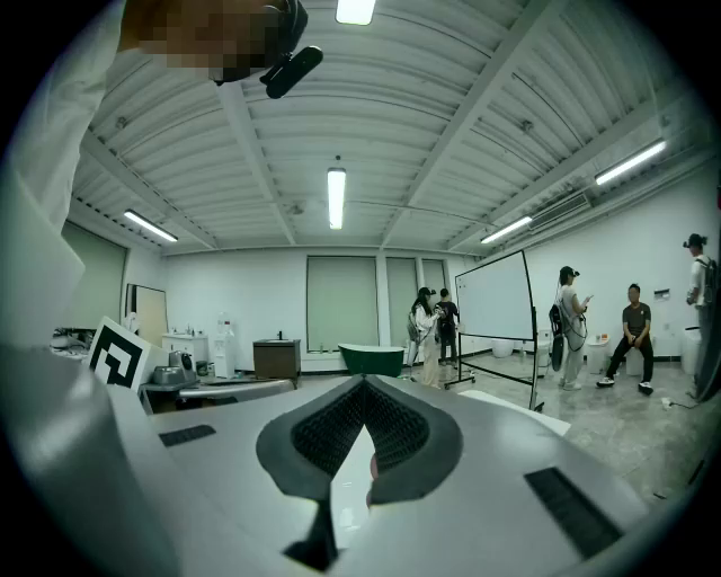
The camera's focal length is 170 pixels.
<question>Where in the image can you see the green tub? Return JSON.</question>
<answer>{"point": [373, 358]}</answer>
